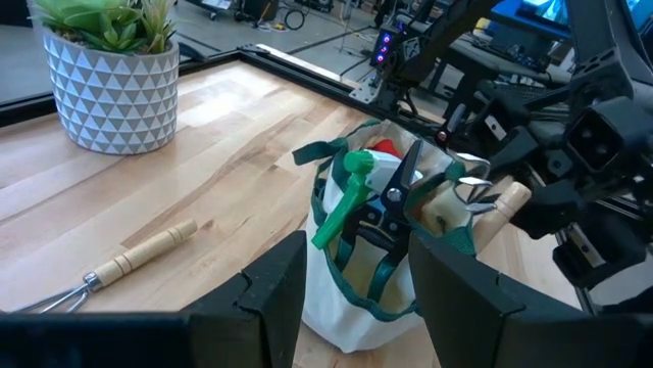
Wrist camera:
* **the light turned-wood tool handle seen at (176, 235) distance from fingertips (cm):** 25.6
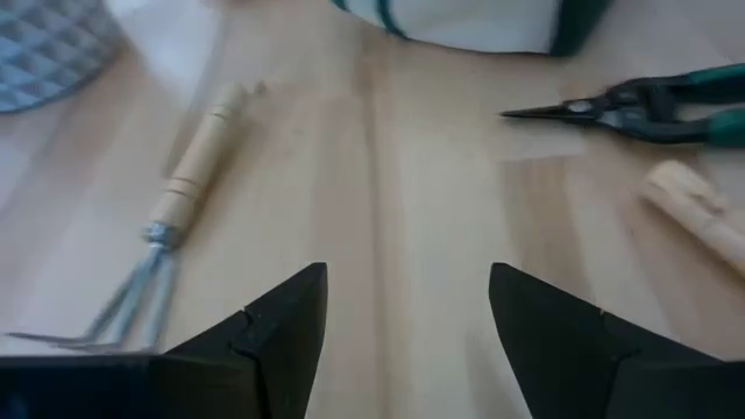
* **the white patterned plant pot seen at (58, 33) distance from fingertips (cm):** 30.6
